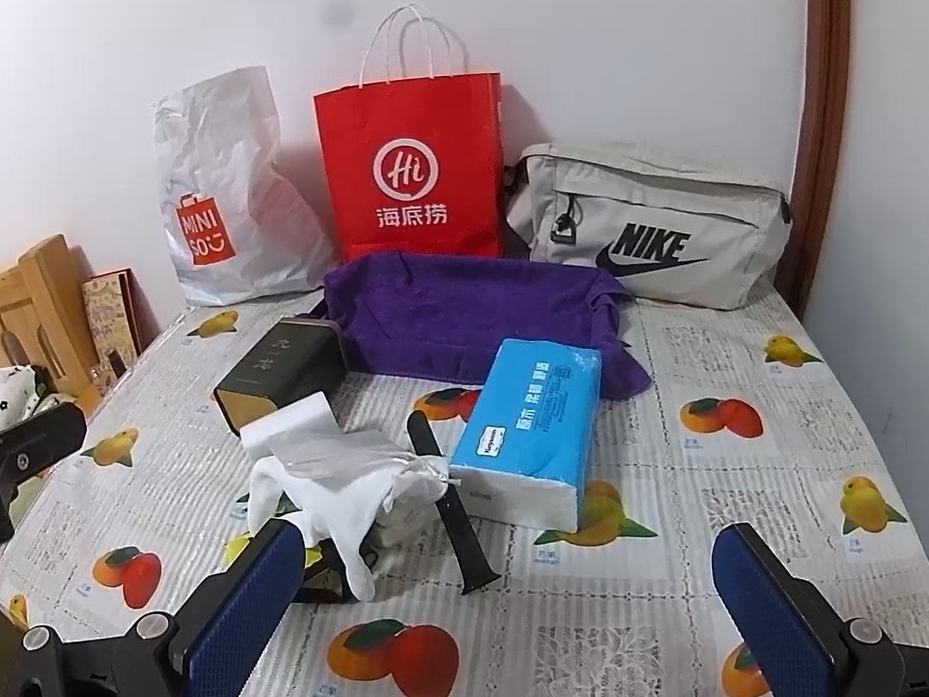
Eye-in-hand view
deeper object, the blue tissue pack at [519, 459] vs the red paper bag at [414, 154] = the red paper bag
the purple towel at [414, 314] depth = 56 centimetres
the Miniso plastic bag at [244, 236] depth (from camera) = 53 centimetres
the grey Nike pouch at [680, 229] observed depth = 54 centimetres
